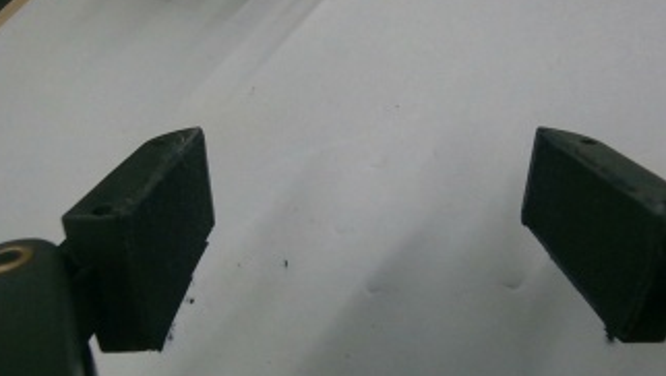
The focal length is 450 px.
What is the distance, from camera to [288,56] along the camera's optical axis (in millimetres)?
187

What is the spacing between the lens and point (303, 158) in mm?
157

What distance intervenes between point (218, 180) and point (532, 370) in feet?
0.389

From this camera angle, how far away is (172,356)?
0.137 m

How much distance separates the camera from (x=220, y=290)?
0.468 ft

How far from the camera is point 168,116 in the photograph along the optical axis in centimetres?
19.7

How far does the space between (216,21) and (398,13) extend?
3.79 inches

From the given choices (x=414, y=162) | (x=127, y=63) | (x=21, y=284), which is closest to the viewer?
(x=21, y=284)

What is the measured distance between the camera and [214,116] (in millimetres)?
186

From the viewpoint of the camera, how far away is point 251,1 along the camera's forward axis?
8.63 inches

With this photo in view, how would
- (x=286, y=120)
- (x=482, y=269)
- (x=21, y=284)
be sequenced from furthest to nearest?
(x=286, y=120) → (x=482, y=269) → (x=21, y=284)

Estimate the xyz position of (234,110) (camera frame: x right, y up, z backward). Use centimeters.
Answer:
(-4.0, 3.1, -18.3)

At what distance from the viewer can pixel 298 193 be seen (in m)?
0.150

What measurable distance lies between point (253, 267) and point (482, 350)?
72 mm

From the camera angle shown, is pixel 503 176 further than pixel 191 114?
No

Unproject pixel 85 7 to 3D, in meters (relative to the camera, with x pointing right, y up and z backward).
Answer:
(-0.158, 0.116, -0.289)

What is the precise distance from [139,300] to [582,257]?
8.0 cm

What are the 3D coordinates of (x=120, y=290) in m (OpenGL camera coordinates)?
(-0.035, -0.017, -0.075)

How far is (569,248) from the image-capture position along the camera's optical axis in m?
0.087

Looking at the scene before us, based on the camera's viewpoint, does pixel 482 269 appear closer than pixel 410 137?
Yes

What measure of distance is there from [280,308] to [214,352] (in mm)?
24

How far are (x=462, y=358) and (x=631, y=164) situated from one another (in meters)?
0.058

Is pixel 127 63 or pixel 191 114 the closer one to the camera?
pixel 191 114
